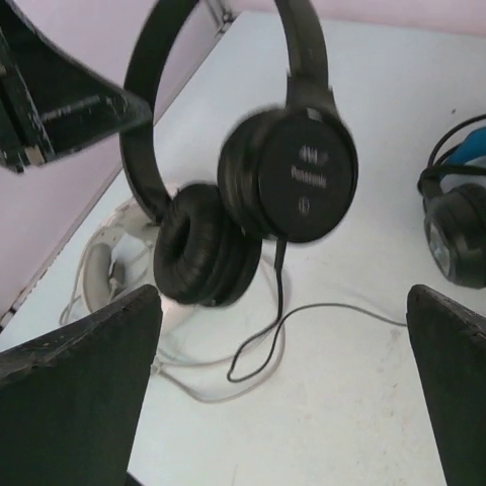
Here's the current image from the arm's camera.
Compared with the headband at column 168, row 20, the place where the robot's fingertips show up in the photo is lower.
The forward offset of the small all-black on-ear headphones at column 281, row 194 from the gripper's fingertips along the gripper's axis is 2.5 inches.
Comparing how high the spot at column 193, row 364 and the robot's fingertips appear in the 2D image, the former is lower.
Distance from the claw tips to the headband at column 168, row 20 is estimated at 8.0 inches.
